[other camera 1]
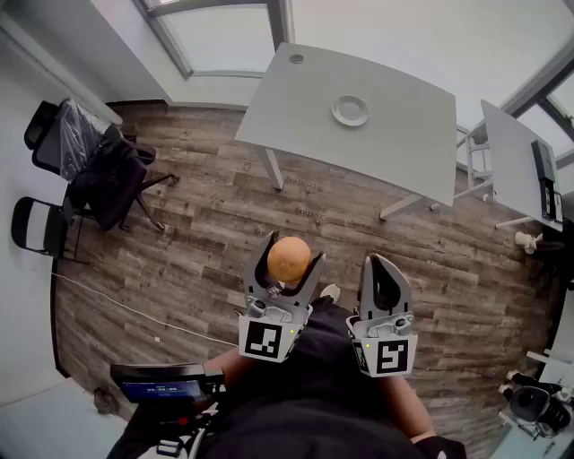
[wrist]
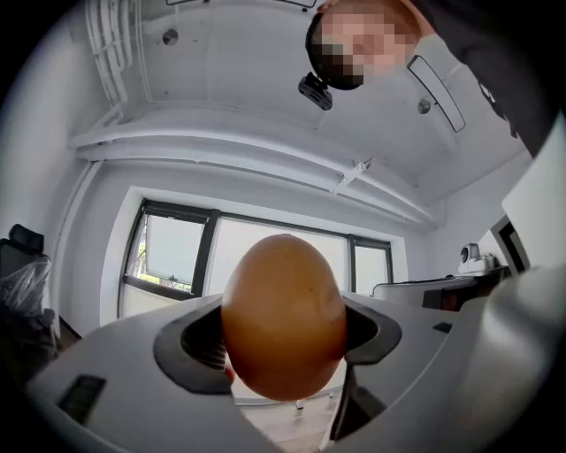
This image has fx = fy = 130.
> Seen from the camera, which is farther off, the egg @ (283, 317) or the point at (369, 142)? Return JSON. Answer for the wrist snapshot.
{"answer": "point at (369, 142)"}
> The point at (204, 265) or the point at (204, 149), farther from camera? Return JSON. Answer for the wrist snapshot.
{"answer": "point at (204, 265)"}
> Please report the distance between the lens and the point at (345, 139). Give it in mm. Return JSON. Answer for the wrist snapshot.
{"answer_mm": 1336}
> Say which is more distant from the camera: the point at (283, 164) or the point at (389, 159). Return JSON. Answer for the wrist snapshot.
{"answer": "point at (389, 159)"}
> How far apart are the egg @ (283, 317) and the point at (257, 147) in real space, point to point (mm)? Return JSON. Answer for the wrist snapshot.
{"answer_mm": 1049}
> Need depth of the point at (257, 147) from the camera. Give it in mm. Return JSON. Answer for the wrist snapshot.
{"answer_mm": 881}
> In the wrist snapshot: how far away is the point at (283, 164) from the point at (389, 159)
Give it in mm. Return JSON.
{"answer_mm": 1634}
